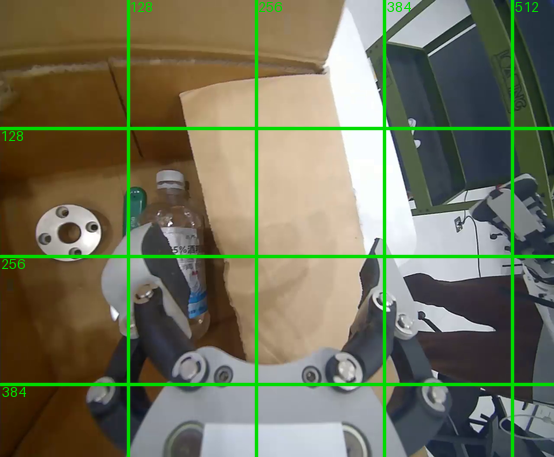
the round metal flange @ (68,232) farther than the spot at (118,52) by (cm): 10.4
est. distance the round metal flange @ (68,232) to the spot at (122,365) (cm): 22.5
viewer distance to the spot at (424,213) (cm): 78.0
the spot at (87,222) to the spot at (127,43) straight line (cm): 19.1
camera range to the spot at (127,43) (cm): 10.9
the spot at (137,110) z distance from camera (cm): 15.9
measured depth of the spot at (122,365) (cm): 7.3
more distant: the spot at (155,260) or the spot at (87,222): spot at (87,222)
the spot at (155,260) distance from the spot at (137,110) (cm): 14.1
